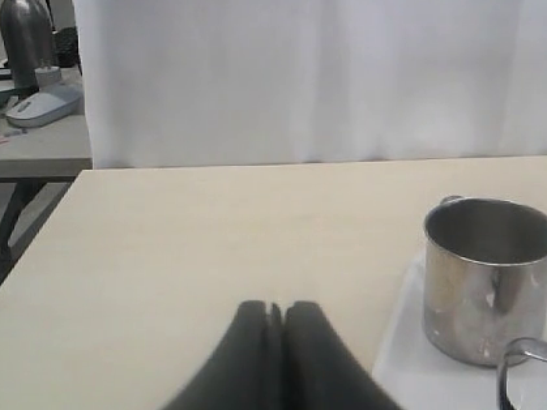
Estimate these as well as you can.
Measured from the camera, the farther of pixel x=109, y=48 and pixel x=251, y=401 is pixel x=109, y=48.
Out of pixel x=25, y=364 and pixel x=538, y=193, the one further from the camera is pixel x=538, y=193.
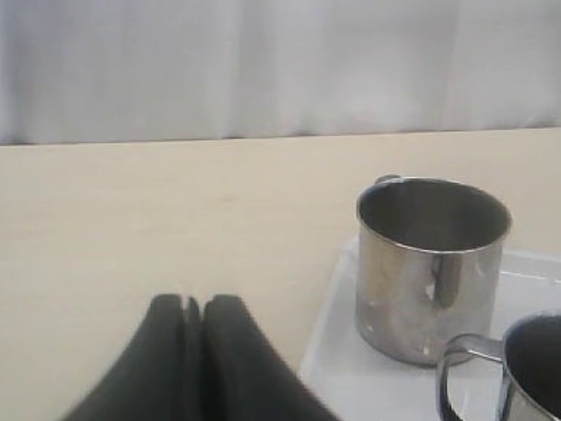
Measured from the camera, the farther of pixel x=379, y=31 and pixel x=246, y=272 is pixel x=379, y=31.
Out of pixel x=398, y=315 and pixel x=195, y=129, the one further from the camera is pixel x=195, y=129.
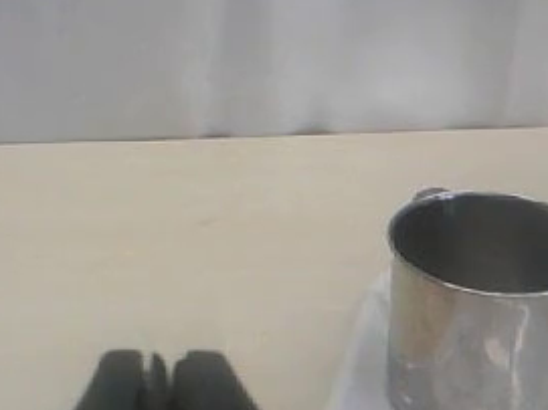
Measured from the camera, the farther of pixel x=447, y=200 and pixel x=227, y=253 is pixel x=227, y=253.
Out of pixel x=205, y=202 and pixel x=51, y=376, the one further from the camera is pixel x=205, y=202.
